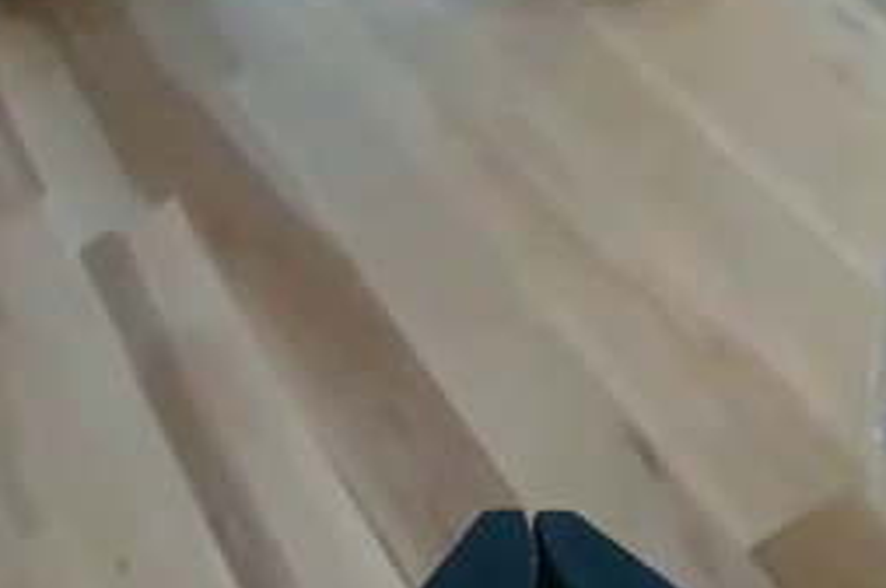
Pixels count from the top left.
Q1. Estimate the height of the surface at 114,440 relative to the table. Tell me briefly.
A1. Measured up from the table, the surface at 114,440 is at 0.0cm.

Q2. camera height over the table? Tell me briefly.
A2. The lens's height over the table is 31.0cm.

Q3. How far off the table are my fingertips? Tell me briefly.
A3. The tool tip's height over the table is 21.0cm.

